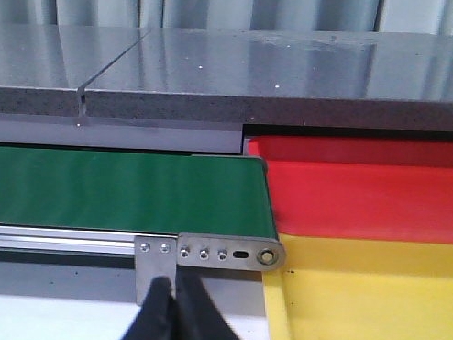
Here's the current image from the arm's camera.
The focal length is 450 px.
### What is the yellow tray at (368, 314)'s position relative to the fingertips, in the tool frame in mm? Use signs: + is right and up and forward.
(+152, -150, +206)

